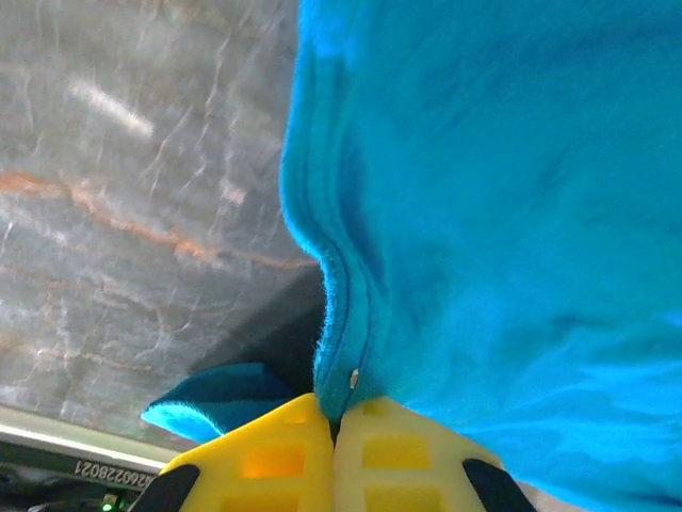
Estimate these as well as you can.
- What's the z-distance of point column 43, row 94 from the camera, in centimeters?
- Somewhere near 11cm.
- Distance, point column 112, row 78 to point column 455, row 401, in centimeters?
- Around 20cm, point to point.
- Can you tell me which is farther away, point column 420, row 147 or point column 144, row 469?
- Point column 144, row 469 is further.
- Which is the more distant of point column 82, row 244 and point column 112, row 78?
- Point column 82, row 244 sits farther back.
